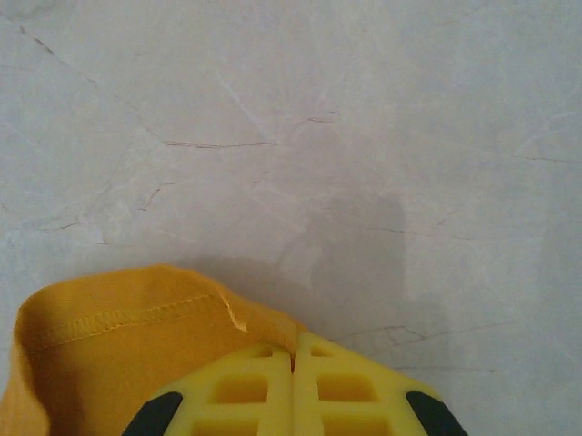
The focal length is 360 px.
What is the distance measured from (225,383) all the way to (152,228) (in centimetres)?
6.3

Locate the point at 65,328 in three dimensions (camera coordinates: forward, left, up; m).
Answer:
(0.108, 0.067, -0.033)

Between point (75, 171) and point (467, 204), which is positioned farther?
point (75, 171)

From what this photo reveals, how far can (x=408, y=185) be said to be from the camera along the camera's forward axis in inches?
3.96

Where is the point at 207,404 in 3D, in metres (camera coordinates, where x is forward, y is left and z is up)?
(0.060, 0.013, -0.031)

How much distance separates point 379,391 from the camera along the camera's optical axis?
62 millimetres

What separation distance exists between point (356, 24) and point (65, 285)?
0.116 metres

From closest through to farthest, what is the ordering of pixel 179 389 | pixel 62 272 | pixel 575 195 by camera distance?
1. pixel 179 389
2. pixel 575 195
3. pixel 62 272

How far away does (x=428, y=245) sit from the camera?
9.9cm

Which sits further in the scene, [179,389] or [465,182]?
[465,182]

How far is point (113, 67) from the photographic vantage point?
0.118 m

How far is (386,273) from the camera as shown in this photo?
10.1 cm

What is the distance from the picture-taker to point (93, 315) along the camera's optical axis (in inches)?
4.18

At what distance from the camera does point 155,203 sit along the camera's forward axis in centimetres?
11.3

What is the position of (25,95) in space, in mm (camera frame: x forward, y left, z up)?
(123, 91, 43)

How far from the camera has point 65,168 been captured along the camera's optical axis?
119mm

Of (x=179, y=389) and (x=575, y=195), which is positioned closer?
(x=179, y=389)

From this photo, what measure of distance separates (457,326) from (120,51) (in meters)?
0.134

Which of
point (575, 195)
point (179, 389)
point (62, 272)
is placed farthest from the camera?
point (62, 272)

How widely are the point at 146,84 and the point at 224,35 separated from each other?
2.9 centimetres

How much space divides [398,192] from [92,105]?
0.103m

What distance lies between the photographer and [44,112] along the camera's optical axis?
0.399 ft

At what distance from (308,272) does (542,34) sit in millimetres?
91
